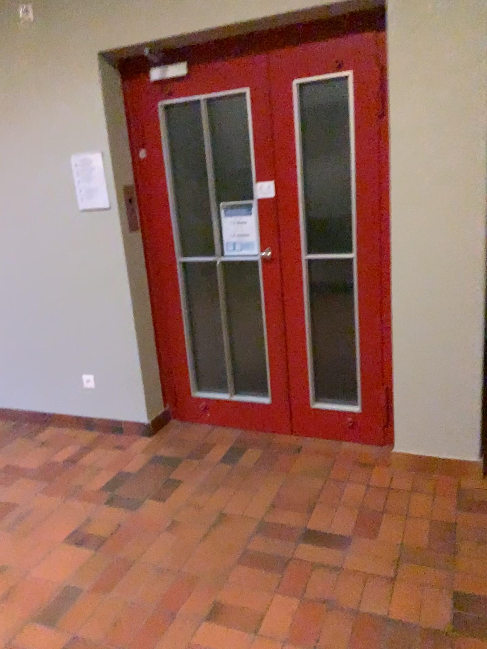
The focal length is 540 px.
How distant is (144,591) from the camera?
6.75 ft

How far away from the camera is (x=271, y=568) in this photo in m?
2.12

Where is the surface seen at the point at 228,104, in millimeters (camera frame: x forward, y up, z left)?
(2996, 1188, 78)

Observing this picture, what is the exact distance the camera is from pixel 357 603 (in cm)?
191

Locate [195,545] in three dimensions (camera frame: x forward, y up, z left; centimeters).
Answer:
(230, -97, 20)

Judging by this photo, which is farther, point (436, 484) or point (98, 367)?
point (98, 367)

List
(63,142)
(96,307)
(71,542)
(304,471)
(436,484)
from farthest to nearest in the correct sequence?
(96,307) > (63,142) > (304,471) > (436,484) > (71,542)

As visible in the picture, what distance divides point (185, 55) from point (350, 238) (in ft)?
4.29

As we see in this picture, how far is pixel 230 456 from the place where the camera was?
3027 millimetres

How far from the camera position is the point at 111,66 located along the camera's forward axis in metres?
2.94

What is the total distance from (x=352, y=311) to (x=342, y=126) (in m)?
0.94

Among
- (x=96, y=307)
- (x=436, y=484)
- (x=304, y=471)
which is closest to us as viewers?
(x=436, y=484)

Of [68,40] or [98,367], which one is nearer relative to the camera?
[68,40]

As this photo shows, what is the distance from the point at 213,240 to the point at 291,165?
2.08ft

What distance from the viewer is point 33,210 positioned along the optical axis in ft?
10.8

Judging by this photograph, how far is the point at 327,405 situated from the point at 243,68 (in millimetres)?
1889

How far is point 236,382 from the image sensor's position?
332 cm

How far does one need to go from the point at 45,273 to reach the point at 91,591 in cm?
197

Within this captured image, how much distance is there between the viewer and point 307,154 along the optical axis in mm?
2795

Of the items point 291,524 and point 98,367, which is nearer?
point 291,524

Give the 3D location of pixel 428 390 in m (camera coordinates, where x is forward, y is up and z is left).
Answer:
(2.62, -0.36, -0.91)

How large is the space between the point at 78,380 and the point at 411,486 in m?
2.13

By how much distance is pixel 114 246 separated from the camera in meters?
3.11
